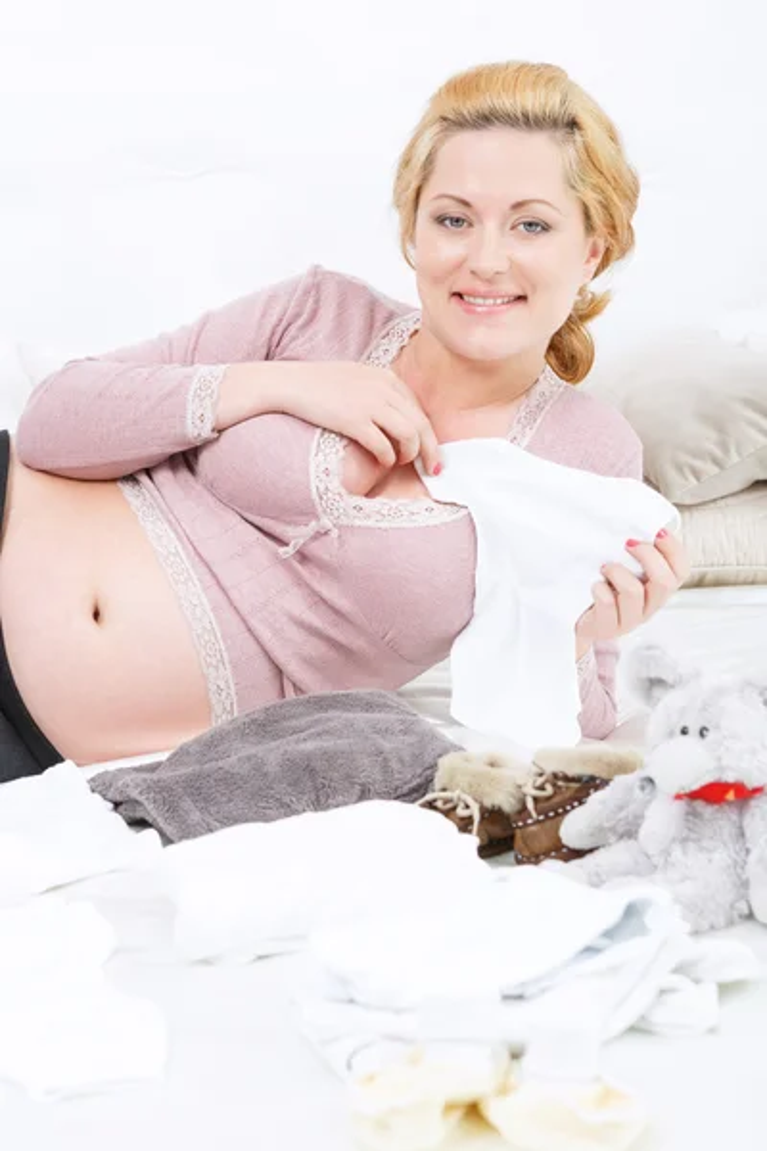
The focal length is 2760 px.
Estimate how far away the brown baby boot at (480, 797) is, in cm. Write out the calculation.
Edges: (421, 799), (513, 843)
True size ≈ 6.7 cm
Size in pixels = sqrt((513 - 421)^2 + (843 - 799)^2) = 102 px
Distance from the camera = focal length * true size / size in pixels = 2760 * 6.7 / 102 = 181.3 cm
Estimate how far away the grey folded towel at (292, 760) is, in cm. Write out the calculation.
Edges: (94, 792), (439, 734)
True size ≈ 23.8 cm
Size in pixels = sqrt((439 - 94)^2 + (792 - 734)^2) = 350 px
Distance from the camera = focal length * true size / size in pixels = 2760 * 23.8 / 350 = 187.7 cm
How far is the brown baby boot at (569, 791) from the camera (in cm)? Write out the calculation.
Edges: (601, 742), (524, 864)
True size ≈ 9.3 cm
Size in pixels = sqrt((601 - 524)^2 + (864 - 742)^2) = 144 px
Distance from the camera = focal length * true size / size in pixels = 2760 * 9.3 / 144 = 178.3 cm
